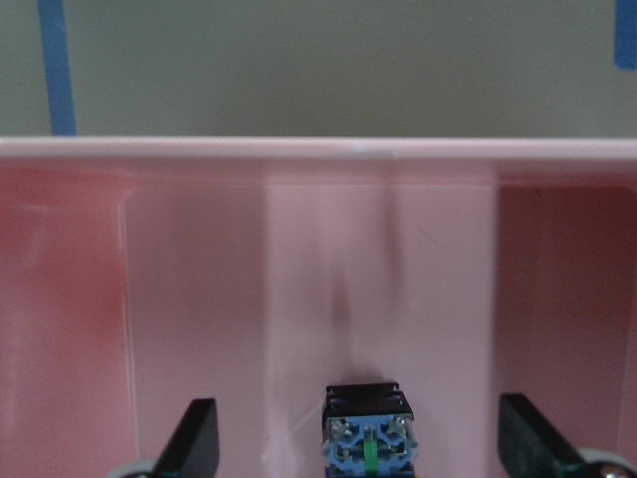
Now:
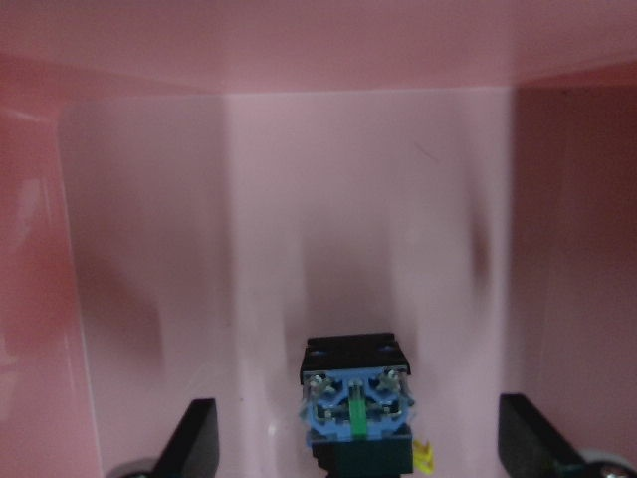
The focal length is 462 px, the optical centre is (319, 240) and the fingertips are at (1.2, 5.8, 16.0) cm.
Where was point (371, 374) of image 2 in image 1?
[383, 420]
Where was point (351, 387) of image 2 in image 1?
[366, 431]
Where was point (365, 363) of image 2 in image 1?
[378, 411]
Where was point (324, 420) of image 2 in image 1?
[343, 458]
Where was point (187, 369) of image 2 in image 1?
[222, 409]
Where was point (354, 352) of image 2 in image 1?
[367, 400]
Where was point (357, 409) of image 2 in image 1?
[371, 449]
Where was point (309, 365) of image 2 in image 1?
[331, 412]
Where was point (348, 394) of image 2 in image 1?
[363, 437]
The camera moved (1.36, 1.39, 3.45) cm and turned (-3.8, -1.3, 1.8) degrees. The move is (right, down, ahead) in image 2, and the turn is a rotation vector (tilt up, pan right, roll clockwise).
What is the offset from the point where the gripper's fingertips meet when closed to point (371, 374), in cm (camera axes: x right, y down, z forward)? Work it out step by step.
Same point in image 1: (383, 420)
Lens distortion: small
Corrected for the turn = (383, 420) rotated by (3.8, 1.3, -1.8) degrees = (397, 384)
Disparity in x = 397 - 371 = 26 px
Pixels from centre = 397 - 319 = 78 px
Depth = (focal length × move right - pixels from centre × move ahead) / disparity = (462 × 1.36 - 78 × 3.45) / 26 = (628.32 - 269.1) / 26 = 359.22 / 26 = 13.8 cm
Right of the camera = (x - centre x) × depth / focal length = (371 - 319) × 13.8 / 462 = 1.6 cm
Down from the camera = (y - centre y) × depth / focal length = (374 - 240) × 13.8 / 462 = 4.0 cm
Offset = (right, down, depth) - fingertips = (1.6, 4.0, 13.8) - (1.2, 5.8, 16.0) = (0.4, -1.8, -2.2) cm
Would closing now pinch that exact spot? no
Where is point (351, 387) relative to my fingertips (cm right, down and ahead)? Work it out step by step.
Same point in image 1: (366, 431)
Lens distortion: small
Corrected for the turn = (366, 431) rotated by (3.8, 1.3, -1.8) degrees = (381, 395)
Disparity in x = 381 - 351 = 30 px
Pixels from centre = 381 - 319 = 62 px
Depth = (focal length × move right - pixels from centre × move ahead) / disparity = (462 × 1.36 - 62 × 3.45) / 30 = (628.32 - 213.9) / 30 = 414.42 / 30 = 13.8 cm
Right of the camera = (x - centre x) × depth / focal length = (351 - 319) × 13.8 / 462 = 1.0 cm
Down from the camera = (y - centre y) × depth / focal length = (387 - 240) × 13.8 / 462 = 4.4 cm
Offset = (right, down, depth) - fingertips = (1.0, 4.4, 13.8) - (1.2, 5.8, 16.0) = (-0.2, -1.4, -2.2) cm
Would closing now pinch that exact spot? maybe
